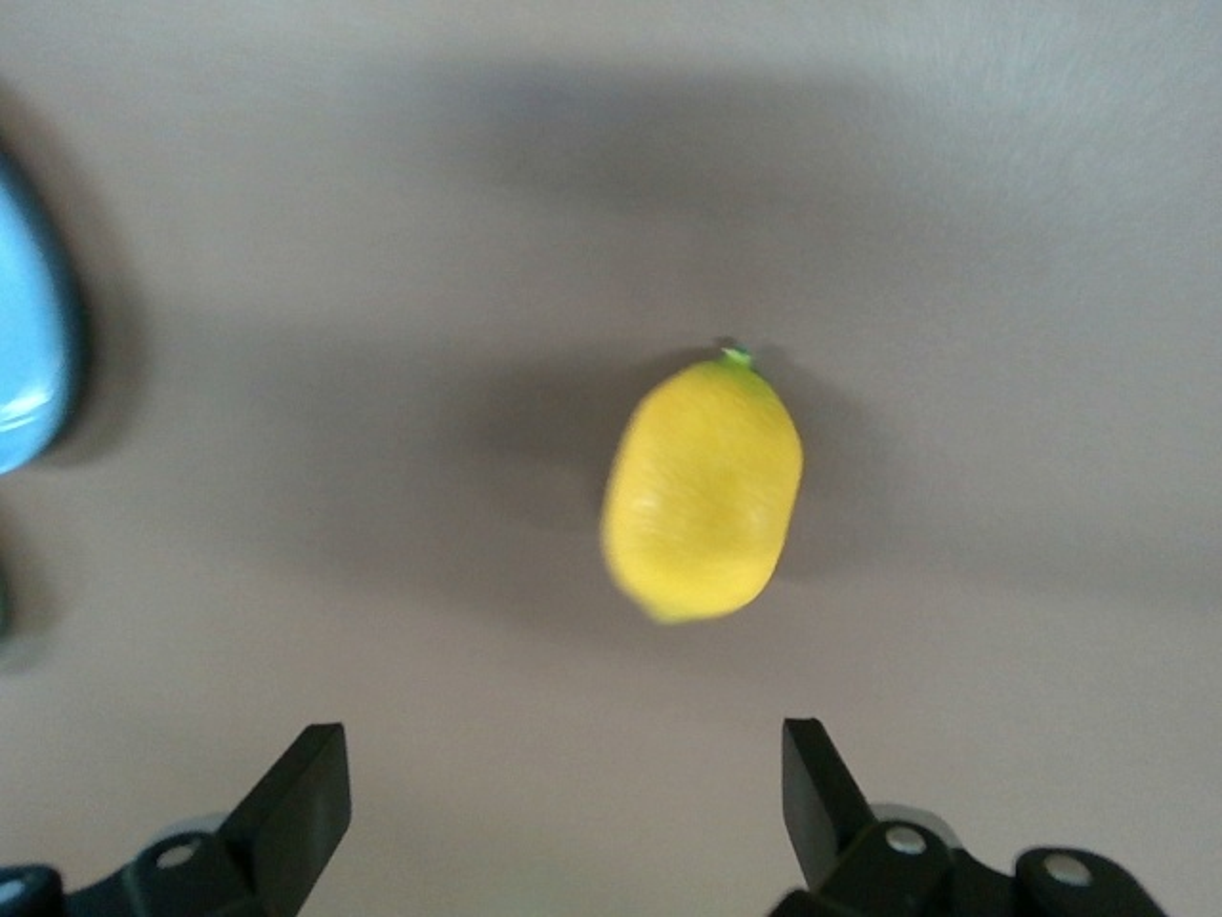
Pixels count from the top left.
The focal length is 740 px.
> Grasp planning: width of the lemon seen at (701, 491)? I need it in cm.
I'd put it at 6.3 cm.
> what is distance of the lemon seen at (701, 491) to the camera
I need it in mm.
It's roughly 236 mm from the lens.
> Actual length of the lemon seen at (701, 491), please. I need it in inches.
Somewhere around 4.0 in.
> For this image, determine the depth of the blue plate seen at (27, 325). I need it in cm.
Roughly 33.5 cm from the viewpoint.
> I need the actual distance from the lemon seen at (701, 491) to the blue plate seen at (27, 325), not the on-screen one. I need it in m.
Around 0.321 m.
